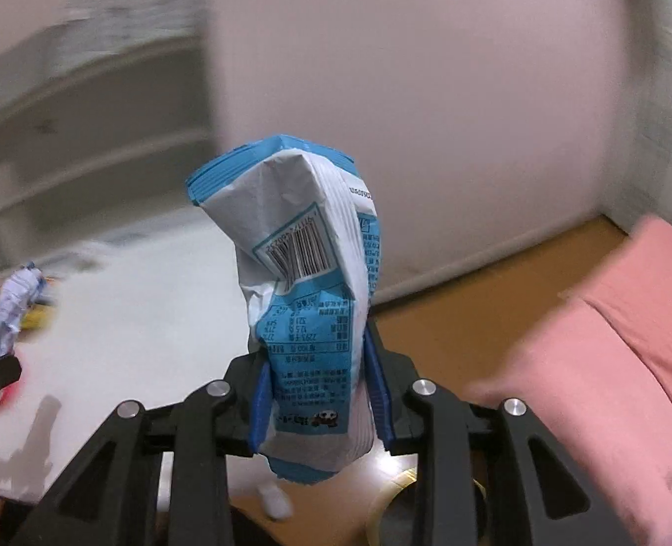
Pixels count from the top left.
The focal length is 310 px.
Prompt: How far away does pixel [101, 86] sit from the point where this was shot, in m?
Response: 0.362 meters

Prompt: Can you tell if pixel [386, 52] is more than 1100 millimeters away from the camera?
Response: no

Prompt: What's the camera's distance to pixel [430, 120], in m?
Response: 0.722 meters

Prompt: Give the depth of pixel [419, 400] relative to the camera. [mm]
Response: 70 millimeters

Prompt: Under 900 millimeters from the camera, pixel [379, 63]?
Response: yes

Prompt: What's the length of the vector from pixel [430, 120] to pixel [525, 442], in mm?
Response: 835 millimeters

